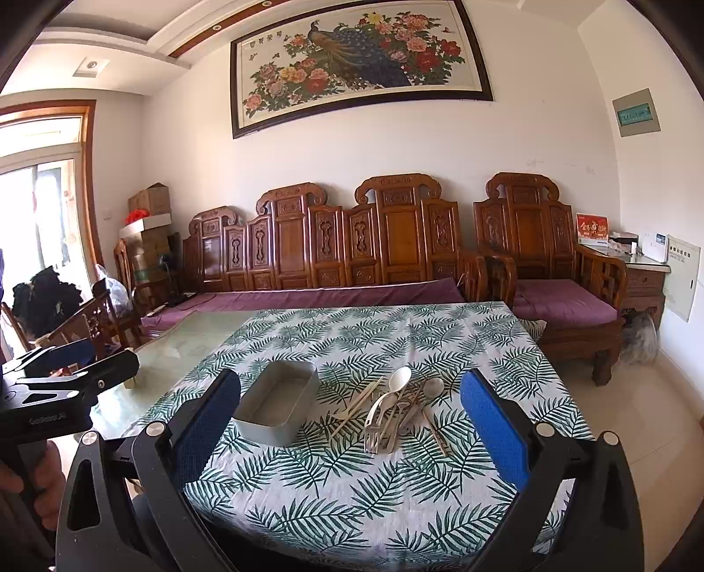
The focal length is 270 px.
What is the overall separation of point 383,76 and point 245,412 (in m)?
1.85

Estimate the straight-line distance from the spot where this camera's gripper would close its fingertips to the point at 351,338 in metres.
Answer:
0.66

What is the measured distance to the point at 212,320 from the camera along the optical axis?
1038 mm

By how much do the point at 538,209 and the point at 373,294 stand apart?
3.749ft

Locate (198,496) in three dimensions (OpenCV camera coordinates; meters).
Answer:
(-0.248, 0.325, 0.300)

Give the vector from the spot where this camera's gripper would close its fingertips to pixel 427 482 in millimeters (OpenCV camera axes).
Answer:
(111, 235, 189)

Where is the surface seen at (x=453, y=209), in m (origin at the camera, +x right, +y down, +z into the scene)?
(0.599, -0.506, 1.435)

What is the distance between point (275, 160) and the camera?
1632mm

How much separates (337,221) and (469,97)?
3.895 ft

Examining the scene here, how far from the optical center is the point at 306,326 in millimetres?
886

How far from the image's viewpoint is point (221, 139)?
1.64m

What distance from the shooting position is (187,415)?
3.11 inches

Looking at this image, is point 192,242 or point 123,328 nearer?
point 123,328

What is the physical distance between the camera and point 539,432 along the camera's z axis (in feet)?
0.21

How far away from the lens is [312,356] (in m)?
0.71

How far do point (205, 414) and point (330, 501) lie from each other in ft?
1.10

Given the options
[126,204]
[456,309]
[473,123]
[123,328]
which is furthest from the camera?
[126,204]

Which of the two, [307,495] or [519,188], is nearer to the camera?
[307,495]

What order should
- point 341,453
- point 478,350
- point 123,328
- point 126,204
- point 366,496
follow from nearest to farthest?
point 366,496 < point 341,453 < point 478,350 < point 123,328 < point 126,204

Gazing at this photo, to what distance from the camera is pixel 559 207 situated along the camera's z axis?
124.0cm

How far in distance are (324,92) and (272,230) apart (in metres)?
1.01

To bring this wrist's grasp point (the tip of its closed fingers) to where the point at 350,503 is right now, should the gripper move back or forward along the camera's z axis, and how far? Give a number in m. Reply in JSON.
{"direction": "forward", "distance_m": 0.173}

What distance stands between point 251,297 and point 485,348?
1409 mm

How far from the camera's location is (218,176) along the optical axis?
68.85 inches

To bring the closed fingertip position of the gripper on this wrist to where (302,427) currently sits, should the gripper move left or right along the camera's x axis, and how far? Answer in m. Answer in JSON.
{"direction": "left", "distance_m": 0.090}

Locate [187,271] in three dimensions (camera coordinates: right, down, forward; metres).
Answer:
(-1.343, -0.209, 1.946)

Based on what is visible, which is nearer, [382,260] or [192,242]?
[382,260]
